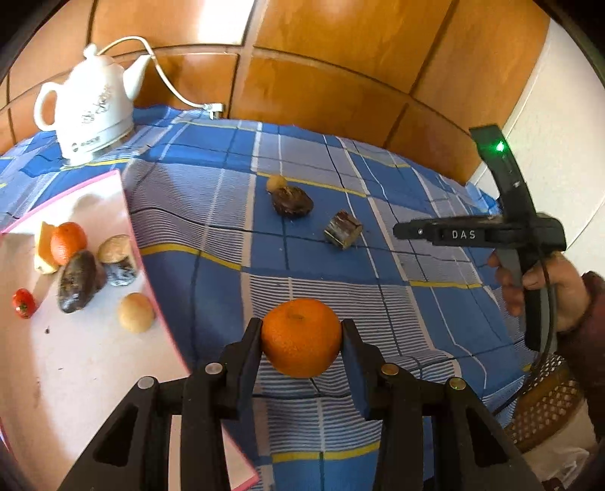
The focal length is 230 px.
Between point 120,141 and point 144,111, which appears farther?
point 144,111

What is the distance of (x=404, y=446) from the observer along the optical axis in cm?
4.2

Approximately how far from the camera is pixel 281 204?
9.34 inches

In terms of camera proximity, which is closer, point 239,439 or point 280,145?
point 239,439

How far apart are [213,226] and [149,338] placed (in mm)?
122

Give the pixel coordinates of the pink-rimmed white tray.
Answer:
(76,378)

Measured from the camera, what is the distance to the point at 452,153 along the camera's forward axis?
1.758 feet

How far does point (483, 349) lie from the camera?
0.620ft

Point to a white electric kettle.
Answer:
[89,110]

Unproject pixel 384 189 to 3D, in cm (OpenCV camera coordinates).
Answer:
(14.5, -12.9, 36.9)

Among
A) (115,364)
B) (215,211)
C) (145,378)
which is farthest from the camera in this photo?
(215,211)

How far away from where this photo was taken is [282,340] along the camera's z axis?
10.1 cm

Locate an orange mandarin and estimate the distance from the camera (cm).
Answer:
(301,342), 10.0 cm

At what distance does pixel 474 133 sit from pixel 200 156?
12.59 inches

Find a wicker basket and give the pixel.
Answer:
(545, 408)

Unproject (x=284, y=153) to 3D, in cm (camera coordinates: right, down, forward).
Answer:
(-2.5, -17.9, 34.6)

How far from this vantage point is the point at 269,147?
346 millimetres

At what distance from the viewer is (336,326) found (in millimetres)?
110

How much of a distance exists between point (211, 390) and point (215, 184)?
241 millimetres

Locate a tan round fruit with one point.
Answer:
[136, 312]

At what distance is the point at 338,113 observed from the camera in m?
0.44

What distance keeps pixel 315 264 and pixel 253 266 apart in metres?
0.06

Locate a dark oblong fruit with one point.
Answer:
(78, 281)
